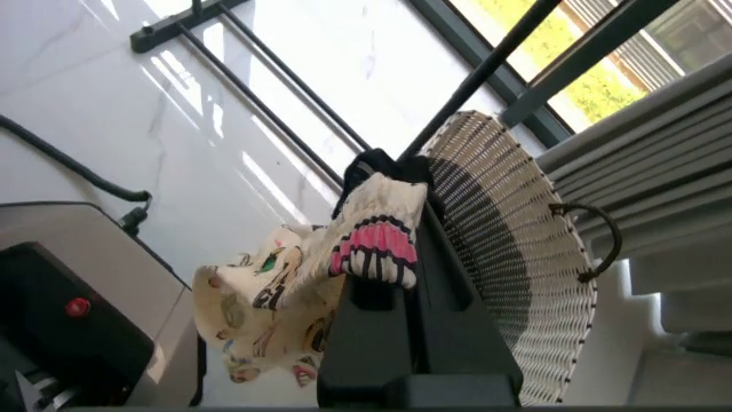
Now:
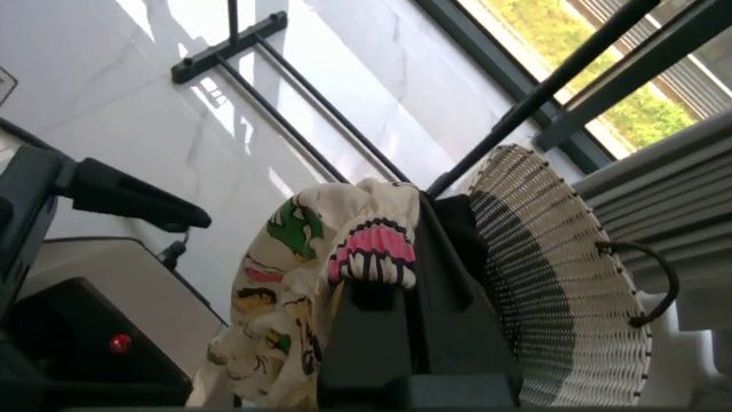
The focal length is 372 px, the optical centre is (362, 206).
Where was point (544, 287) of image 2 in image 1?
[504, 252]
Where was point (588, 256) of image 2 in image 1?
[543, 219]
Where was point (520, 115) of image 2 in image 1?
[477, 79]
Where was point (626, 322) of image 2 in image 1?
[575, 278]
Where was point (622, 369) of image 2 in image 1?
[571, 321]
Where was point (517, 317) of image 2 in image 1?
[480, 283]
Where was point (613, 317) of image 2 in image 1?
[564, 275]
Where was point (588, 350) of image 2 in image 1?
[542, 307]
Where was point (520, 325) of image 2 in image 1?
[483, 290]
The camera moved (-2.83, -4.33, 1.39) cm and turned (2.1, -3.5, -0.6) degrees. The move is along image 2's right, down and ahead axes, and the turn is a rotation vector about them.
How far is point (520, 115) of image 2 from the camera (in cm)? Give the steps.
Match in image 1: (477, 79)
Lens distortion: small
Corrected for the turn = (477, 79) rotated by (-2.1, 3.5, 0.6) degrees = (502, 93)
Shift in y = 93 − 115 = -22 px
Pixels from centre = 93 − 206 = -113 px
Depth = (focal length × move down − pixels from centre × move ahead) ÷ shift = (372 × (-4.33) − (-113) × 1.39) ÷ (-22) = (-1610.76 − (-157.07)) ÷ (-22) = -1453.69 ÷ (-22) = 66.1 cm
